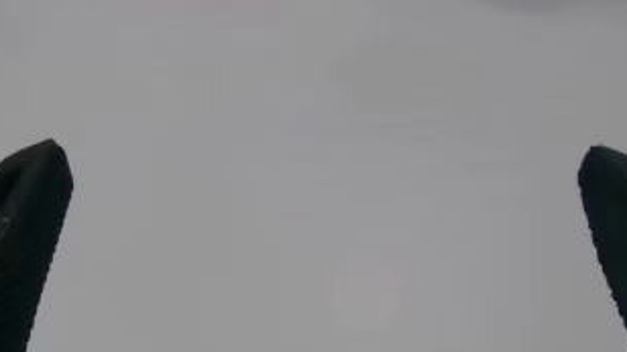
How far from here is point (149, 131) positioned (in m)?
0.347

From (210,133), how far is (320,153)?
60mm

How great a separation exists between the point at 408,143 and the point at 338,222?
0.231ft

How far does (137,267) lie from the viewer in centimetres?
28.0

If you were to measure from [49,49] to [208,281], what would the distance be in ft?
0.686

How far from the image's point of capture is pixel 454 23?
17.58 inches

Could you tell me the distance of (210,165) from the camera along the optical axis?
331mm

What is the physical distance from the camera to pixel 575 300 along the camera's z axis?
283mm

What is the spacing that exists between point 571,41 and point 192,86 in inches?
9.66

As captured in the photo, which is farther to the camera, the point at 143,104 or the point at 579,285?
the point at 143,104

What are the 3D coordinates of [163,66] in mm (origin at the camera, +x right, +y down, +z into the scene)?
(-90, -66, 393)

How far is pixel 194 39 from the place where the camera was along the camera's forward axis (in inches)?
16.36

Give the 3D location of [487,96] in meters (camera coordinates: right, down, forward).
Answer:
(0.099, -0.045, 0.388)

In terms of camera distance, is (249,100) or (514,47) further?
(514,47)

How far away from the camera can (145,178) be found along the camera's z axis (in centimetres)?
32.1

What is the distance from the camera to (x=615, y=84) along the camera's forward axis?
0.405m

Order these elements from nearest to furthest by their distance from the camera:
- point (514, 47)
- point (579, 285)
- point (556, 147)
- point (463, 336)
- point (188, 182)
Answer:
point (463, 336) < point (579, 285) < point (188, 182) < point (556, 147) < point (514, 47)

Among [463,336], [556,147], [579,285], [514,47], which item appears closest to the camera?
[463,336]

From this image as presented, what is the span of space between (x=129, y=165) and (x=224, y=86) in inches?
3.22

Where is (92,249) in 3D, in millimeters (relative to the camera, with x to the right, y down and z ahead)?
(-98, 32, 286)

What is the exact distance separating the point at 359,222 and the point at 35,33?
9.83 inches

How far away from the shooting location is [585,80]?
15.95 inches

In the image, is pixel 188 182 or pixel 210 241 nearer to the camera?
pixel 210 241
